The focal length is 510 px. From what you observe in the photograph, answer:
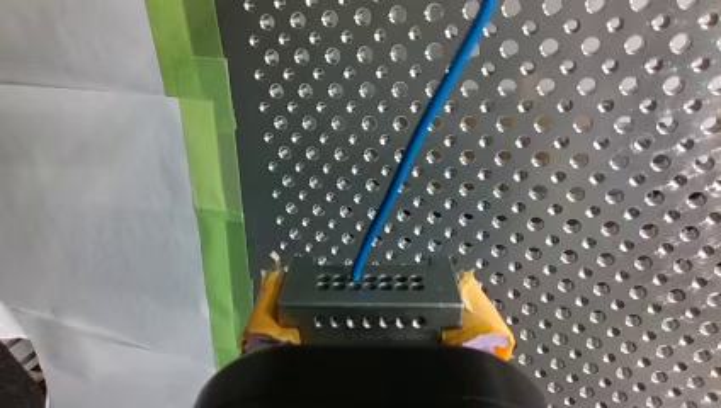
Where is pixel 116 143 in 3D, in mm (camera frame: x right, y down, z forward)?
(-185, -56, 386)

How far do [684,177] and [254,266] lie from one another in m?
0.285

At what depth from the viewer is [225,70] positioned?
1.079 ft

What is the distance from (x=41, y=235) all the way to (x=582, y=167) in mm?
460

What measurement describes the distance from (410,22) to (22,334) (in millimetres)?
553

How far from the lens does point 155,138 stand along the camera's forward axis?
0.370 metres

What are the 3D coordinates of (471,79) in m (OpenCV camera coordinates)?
(0.061, -0.077, 0.285)

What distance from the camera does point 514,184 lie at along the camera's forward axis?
30.2 cm

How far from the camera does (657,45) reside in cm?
25.2

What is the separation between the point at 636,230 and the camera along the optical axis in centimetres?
29.1

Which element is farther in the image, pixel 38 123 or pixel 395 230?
pixel 38 123

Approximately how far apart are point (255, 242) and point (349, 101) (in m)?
0.132

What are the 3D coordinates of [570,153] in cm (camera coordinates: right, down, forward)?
(11.5, -3.6, 28.5)

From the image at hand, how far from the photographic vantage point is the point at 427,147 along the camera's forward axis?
30.9cm

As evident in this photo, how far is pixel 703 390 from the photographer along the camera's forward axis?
31.9 centimetres

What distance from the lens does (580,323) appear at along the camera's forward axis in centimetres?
32.6

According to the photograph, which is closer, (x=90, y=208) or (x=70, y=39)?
(x=70, y=39)

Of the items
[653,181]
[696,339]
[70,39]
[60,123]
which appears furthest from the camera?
[60,123]

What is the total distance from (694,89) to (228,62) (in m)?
0.262

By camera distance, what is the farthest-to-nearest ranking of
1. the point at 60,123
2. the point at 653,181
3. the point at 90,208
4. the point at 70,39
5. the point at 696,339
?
the point at 90,208, the point at 60,123, the point at 70,39, the point at 696,339, the point at 653,181

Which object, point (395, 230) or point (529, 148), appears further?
point (395, 230)

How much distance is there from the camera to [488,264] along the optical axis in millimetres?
328

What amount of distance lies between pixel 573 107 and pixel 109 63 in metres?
0.303
